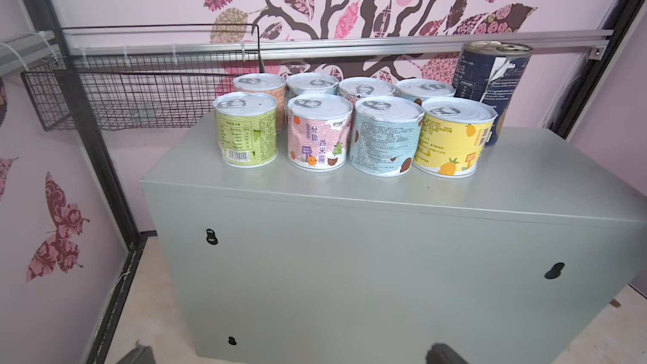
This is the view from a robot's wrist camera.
What's the distance between the blue-labelled can near <386, 117> and the dark-labelled can near <492, 63>? -> Straight line: 5.4 inches.
How much distance separates the camera from the dark-labelled can near <492, 63>? -> Close to 12.5 inches.
I'm wondering whether the blue-labelled can near <386, 117> is less wide than 5 inches. Reply YES or NO. -> YES
